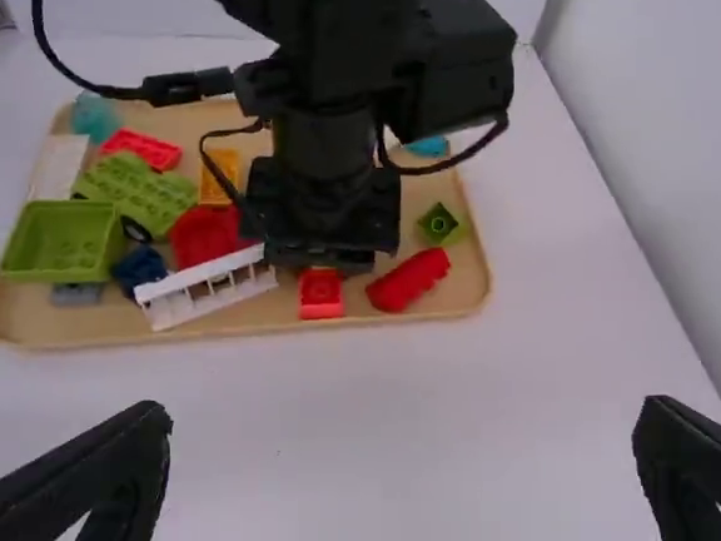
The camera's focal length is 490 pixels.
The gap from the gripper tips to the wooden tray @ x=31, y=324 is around 37.1cm.
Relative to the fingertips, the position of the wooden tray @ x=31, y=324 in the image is higher.
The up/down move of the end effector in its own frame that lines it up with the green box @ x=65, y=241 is 8.5cm down.
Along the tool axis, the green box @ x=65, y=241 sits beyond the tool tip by 26.4cm.
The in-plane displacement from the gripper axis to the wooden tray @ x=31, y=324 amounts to 26.9cm left and 13.1cm down.
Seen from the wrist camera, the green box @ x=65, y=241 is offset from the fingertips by 25.9cm left.
